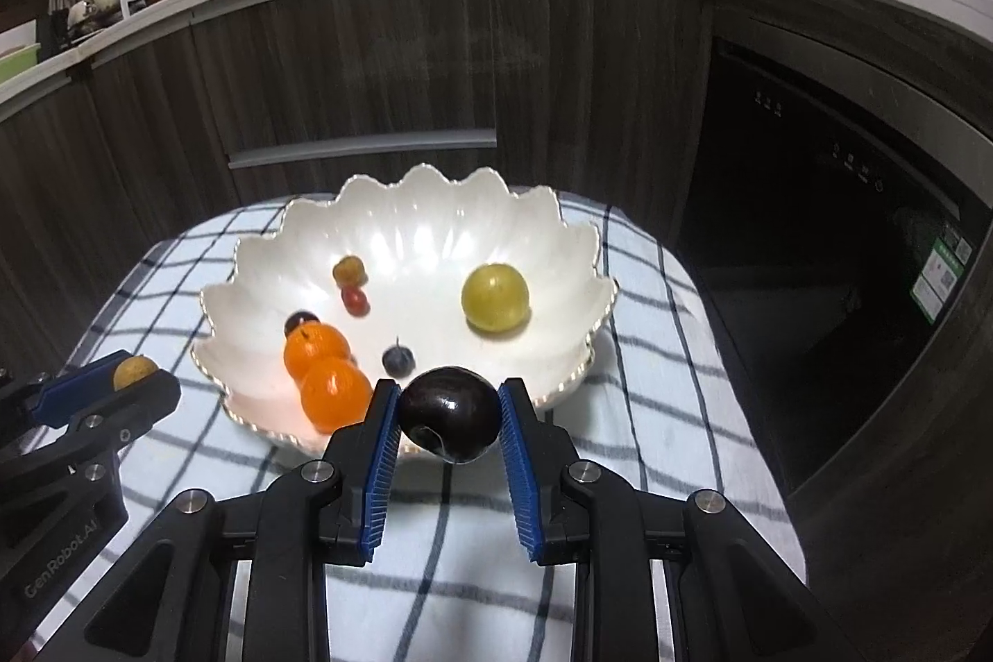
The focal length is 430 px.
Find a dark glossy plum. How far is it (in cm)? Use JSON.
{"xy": [448, 409], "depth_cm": 10.6}
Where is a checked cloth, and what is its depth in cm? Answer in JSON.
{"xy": [452, 613], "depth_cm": 16.4}
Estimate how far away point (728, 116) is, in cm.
57.0
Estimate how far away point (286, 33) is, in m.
0.664
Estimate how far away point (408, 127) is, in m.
0.784
